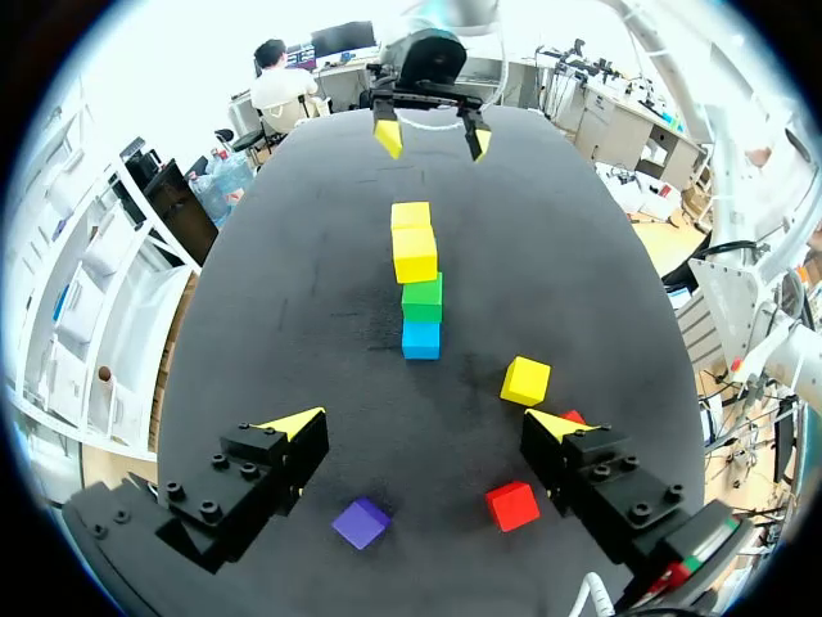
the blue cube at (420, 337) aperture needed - 1.2 in
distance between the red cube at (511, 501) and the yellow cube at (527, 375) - 3.9 in
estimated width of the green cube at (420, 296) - 1.2 in
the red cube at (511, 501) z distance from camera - 6.1 in
